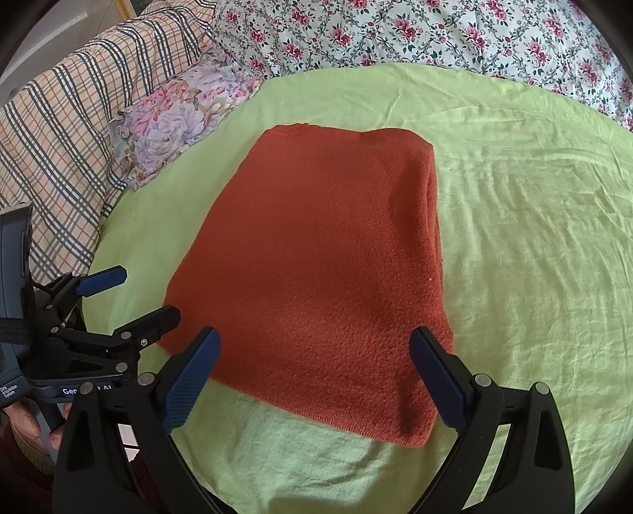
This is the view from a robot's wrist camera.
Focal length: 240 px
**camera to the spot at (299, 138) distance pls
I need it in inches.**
about 11.3 inches

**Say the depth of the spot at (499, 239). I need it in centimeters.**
about 17.4 centimeters

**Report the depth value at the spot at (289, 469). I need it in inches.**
about 4.8 inches

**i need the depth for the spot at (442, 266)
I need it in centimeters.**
about 18.4 centimeters

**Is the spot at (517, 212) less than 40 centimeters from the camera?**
yes

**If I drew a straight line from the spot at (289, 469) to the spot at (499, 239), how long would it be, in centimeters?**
about 25.2 centimeters

